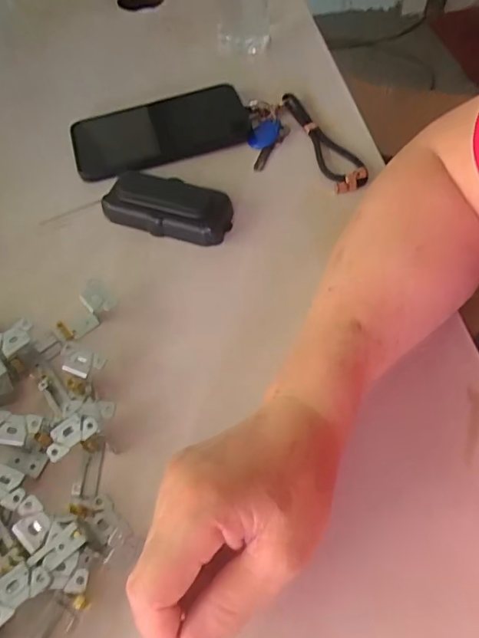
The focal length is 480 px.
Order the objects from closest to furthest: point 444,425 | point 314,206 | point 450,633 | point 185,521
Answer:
1. point 185,521
2. point 450,633
3. point 444,425
4. point 314,206

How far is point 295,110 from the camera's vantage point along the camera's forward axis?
460 mm

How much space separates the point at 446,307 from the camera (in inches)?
12.87

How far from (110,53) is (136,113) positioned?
0.604ft

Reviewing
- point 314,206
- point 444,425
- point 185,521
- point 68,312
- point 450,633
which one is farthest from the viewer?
point 314,206

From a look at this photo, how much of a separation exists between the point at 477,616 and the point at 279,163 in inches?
14.16

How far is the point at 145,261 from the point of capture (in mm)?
388

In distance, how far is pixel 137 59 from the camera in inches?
23.05

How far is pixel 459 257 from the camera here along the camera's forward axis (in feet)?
1.051

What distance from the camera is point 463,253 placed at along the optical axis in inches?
12.63

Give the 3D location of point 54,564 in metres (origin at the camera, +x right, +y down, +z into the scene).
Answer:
(-0.100, 0.133, 0.258)

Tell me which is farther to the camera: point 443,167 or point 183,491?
point 443,167

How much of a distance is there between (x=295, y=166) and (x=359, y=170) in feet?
0.187

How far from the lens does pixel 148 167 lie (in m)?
0.437

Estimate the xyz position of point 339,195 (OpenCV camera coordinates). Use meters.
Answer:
(0.086, -0.106, 0.409)

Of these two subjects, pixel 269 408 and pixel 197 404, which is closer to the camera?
pixel 269 408

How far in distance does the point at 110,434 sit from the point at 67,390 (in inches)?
1.77

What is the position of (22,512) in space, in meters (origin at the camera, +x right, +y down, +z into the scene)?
(-0.123, 0.110, 0.271)

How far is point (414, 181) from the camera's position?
0.324 m

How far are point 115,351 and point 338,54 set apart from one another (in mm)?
1940

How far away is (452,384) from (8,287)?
340mm

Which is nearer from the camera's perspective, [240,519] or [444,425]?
[240,519]

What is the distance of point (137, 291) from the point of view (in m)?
0.371
